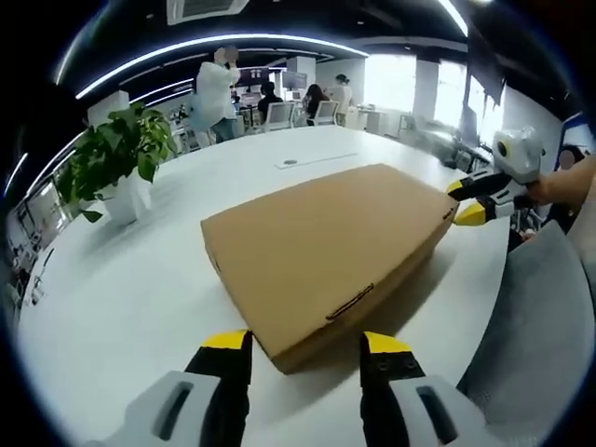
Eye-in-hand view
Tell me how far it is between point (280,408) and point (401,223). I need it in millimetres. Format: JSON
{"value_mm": 199}
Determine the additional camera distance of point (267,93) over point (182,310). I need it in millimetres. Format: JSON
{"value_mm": 1881}
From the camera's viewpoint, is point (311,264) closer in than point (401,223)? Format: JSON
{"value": true}
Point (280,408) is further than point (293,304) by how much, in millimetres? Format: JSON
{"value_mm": 29}
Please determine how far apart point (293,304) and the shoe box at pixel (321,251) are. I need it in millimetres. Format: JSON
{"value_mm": 42}
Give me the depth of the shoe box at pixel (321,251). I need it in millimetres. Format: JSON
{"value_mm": 130}
